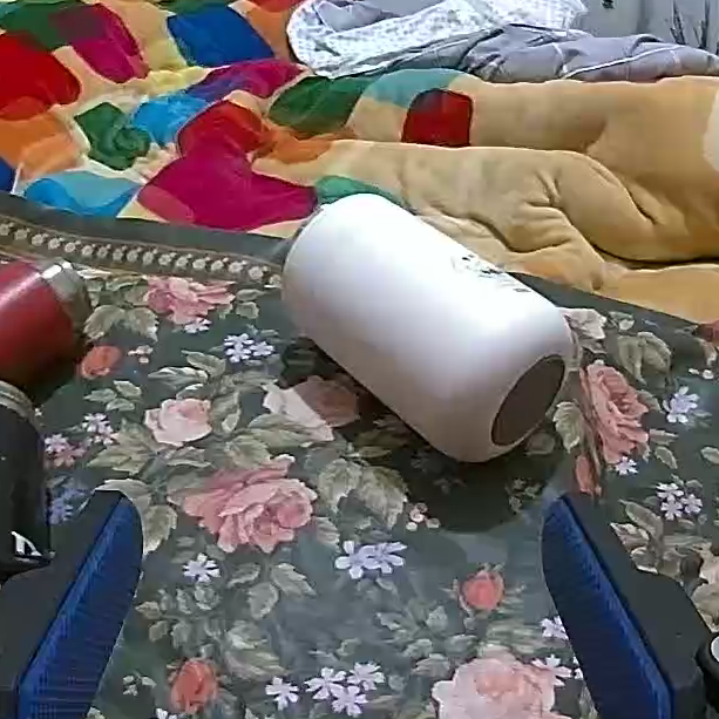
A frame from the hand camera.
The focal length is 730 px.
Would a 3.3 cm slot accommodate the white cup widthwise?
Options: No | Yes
No

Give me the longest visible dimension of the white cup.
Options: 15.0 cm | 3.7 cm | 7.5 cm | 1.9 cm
15.0 cm

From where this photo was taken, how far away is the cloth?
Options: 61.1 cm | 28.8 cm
28.8 cm

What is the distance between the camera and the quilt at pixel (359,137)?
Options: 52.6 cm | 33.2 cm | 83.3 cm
83.3 cm

